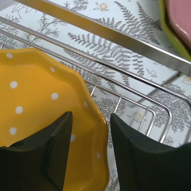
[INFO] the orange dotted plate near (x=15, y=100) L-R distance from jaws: 7.5 centimeters left
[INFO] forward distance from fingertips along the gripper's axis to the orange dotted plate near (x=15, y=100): 1.6 centimeters
